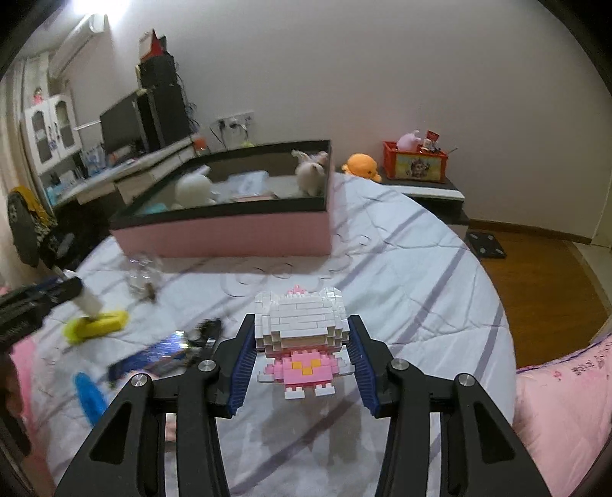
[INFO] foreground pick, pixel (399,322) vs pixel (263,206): Pixel (399,322).
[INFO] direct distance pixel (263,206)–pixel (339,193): 14.9 cm.
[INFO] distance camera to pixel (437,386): 6.4 cm.
